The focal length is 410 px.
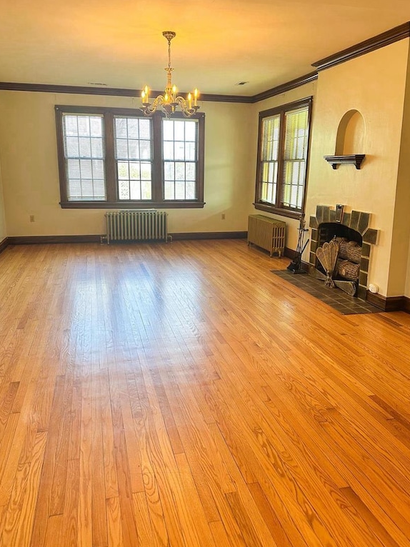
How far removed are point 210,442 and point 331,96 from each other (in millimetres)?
4532

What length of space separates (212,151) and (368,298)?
483cm

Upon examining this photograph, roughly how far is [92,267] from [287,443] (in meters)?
4.49

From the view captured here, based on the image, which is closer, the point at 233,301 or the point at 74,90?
the point at 233,301

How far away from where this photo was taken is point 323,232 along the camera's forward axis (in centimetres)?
571

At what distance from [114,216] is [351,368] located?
5.80 meters

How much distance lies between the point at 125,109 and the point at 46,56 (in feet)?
8.46

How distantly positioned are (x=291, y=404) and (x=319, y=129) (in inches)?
160

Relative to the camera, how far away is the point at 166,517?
72.8 inches

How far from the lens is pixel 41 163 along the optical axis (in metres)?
7.53

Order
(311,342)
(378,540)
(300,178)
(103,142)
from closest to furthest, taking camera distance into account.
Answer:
(378,540), (311,342), (300,178), (103,142)

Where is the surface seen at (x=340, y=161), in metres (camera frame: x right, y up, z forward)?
(1.64, 1.37, 4.93)

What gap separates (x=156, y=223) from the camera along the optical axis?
812 centimetres

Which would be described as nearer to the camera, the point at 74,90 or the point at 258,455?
the point at 258,455

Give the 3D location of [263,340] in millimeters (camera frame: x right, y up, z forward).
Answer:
(525, -601, 3702)

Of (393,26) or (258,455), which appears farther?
(393,26)

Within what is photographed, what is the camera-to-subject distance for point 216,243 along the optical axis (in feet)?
27.1

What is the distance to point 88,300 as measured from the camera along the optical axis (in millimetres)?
4669

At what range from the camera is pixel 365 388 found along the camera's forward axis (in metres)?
2.91

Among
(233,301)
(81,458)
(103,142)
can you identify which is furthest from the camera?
(103,142)

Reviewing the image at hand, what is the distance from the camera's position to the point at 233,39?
4294 millimetres

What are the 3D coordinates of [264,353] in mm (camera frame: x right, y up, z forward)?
(499, -671, 3434)

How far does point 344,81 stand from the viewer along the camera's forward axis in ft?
15.9
